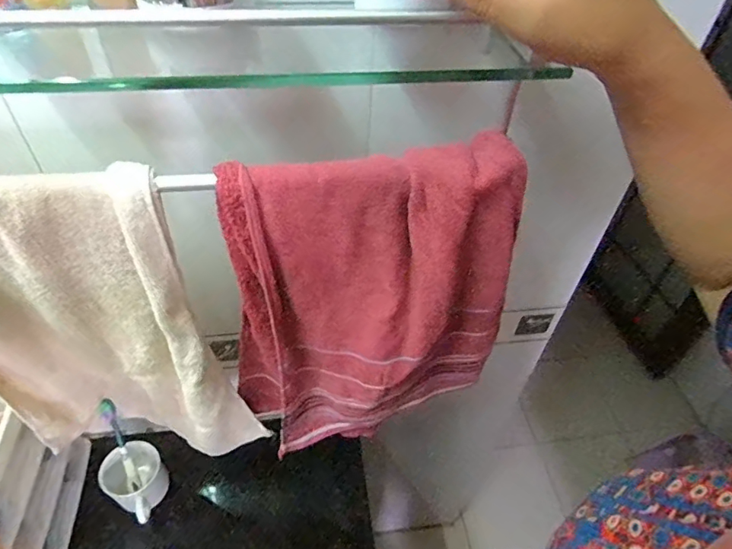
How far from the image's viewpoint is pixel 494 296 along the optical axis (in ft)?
1.459

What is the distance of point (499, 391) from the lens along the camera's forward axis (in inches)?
63.01

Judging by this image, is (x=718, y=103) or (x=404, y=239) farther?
(x=404, y=239)

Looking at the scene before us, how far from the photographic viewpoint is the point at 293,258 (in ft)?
1.302

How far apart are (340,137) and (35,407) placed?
0.457m

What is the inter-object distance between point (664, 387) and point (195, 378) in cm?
159.6

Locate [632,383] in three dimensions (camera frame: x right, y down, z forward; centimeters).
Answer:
(86.2, 35.3, 159.8)

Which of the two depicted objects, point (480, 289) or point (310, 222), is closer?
point (310, 222)

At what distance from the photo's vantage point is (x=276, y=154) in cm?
46.8

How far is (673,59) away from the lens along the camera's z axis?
0.263 metres

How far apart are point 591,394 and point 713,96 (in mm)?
1504

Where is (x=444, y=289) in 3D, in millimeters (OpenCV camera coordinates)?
(63, 12, 398)

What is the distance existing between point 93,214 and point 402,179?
0.712 ft

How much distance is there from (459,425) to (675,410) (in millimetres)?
680

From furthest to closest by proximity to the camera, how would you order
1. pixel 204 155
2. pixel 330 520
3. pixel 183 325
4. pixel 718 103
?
pixel 330 520 > pixel 204 155 > pixel 183 325 > pixel 718 103

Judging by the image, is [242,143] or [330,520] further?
[330,520]

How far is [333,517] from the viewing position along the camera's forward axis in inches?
28.94

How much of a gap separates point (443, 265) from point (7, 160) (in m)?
0.396

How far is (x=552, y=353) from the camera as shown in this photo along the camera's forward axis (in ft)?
5.330

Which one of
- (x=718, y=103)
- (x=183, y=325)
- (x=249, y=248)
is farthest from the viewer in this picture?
(x=183, y=325)

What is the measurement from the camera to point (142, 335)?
455mm

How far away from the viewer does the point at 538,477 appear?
5.119 ft

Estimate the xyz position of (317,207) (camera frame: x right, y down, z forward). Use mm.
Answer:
(-35, -49, 362)
